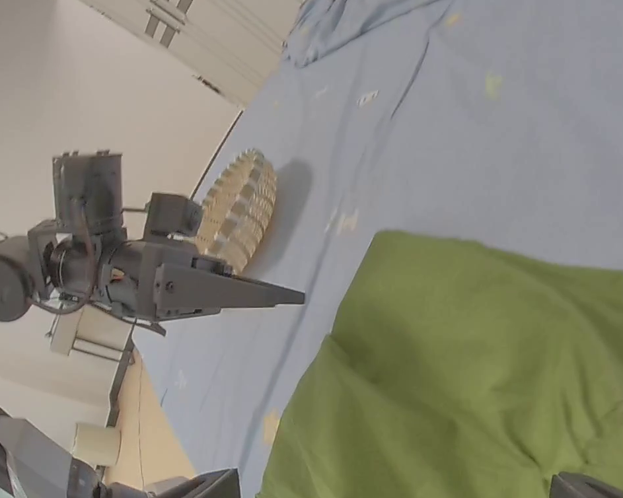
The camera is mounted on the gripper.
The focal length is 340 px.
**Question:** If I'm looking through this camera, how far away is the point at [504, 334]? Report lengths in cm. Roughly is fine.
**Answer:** The point at [504, 334] sits about 17 centimetres away.

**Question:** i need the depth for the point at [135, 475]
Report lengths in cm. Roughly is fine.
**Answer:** 225 centimetres, roughly.

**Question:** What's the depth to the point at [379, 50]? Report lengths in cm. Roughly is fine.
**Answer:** Depth: 61 centimetres.

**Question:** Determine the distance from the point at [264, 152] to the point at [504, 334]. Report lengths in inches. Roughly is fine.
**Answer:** Roughly 28 inches in a straight line.

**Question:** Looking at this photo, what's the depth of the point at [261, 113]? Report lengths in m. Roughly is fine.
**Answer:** I'd estimate 1.06 metres.

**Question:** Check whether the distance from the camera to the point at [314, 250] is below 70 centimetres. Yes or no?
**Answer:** yes

